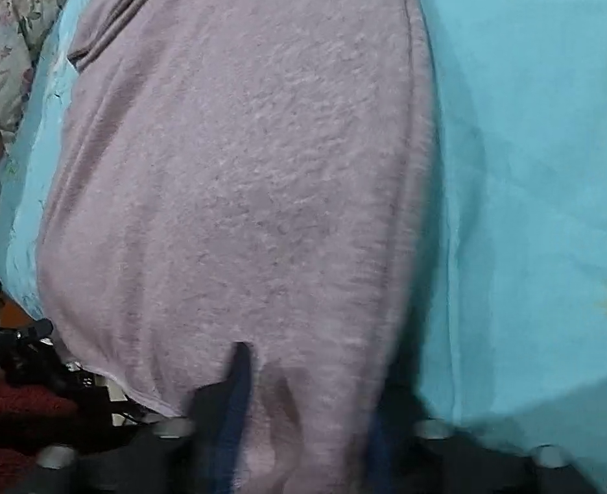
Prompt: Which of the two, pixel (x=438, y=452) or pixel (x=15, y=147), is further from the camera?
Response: Pixel (x=15, y=147)

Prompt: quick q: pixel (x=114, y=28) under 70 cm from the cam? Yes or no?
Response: Yes

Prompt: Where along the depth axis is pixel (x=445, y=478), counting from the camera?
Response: About 6.2 cm

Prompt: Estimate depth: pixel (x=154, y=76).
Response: About 28.5 cm

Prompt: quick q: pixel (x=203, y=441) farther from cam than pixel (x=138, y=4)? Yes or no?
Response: No

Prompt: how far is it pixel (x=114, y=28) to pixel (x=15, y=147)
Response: About 46.2 cm

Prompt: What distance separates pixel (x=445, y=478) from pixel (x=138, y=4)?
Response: About 44.0 cm

